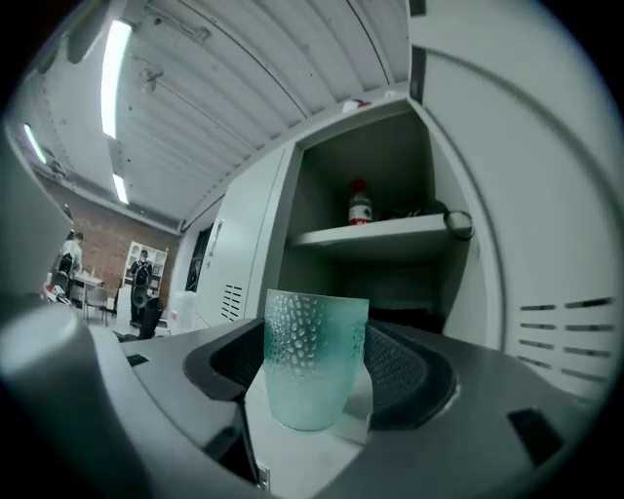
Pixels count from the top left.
Question: Let me check the distance from point x=381, y=236 to the shelf at x=375, y=231. Reply in plain English.
Answer: The segment joining point x=381, y=236 and the shelf at x=375, y=231 has a length of 10 millimetres.

Question: How far would I have to move to get from point x=187, y=196 to the red-capped bottle at x=360, y=206 in a straight line? Reply in plain English.
Answer: Point x=187, y=196 and the red-capped bottle at x=360, y=206 are 3294 millimetres apart.

Question: Quick one: the red-capped bottle at x=360, y=206 nearer the lens than the shelf at x=375, y=231?
Answer: No

Question: From point x=294, y=246, how far is point x=239, y=225? Reply in plain English.
Answer: The actual distance between point x=294, y=246 and point x=239, y=225 is close to 141 millimetres.

Question: Compare point x=252, y=140 with point x=381, y=236: which one is closer to the camera? Reply in plain English.
Answer: Depth-wise, of point x=252, y=140 and point x=381, y=236, the nearer is point x=381, y=236.

Question: camera to point x=441, y=190 distance pls
Reply in plain English.
Answer: The distance from the camera to point x=441, y=190 is 202 millimetres.

Question: Am I right that point x=187, y=196 is closer to the camera than point x=294, y=246, or not?
Answer: No

Question: How much farther off is point x=200, y=139 than point x=239, y=225? Reply in plain English.
Answer: Point x=200, y=139 is more remote from the camera than point x=239, y=225 by 904 millimetres.

